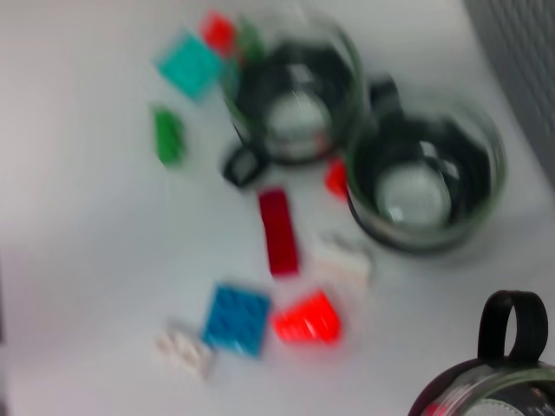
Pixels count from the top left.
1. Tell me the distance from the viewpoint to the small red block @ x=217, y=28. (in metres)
0.338 m
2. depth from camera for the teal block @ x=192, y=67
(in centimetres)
32.6 cm
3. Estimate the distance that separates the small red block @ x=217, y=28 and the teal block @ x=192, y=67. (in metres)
0.034 m
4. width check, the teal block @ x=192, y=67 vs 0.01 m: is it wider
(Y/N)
Y
